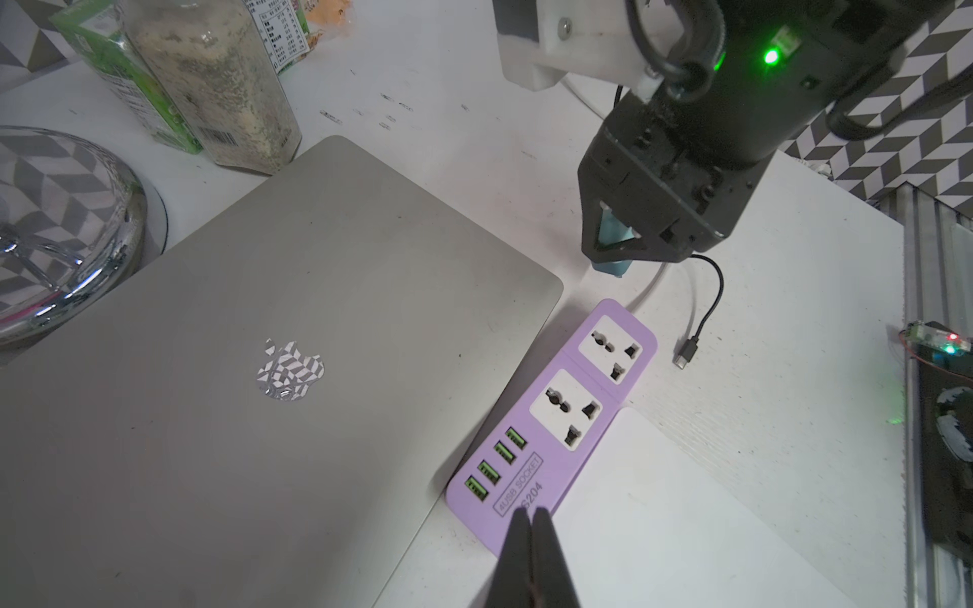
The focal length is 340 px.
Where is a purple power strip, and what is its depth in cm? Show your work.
Location: (525, 465)
Edge pixels: (471, 530), (644, 326)
Span in pixels = √((644 − 471)² + (530 − 326)²) = 267 px
True span ≈ 14.6 cm
Distance = focal length × true span / span in pixels = 340 × 14.6 / 267 = 18.6 cm
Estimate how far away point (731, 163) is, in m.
0.137
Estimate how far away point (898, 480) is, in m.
0.254
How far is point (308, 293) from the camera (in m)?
0.207
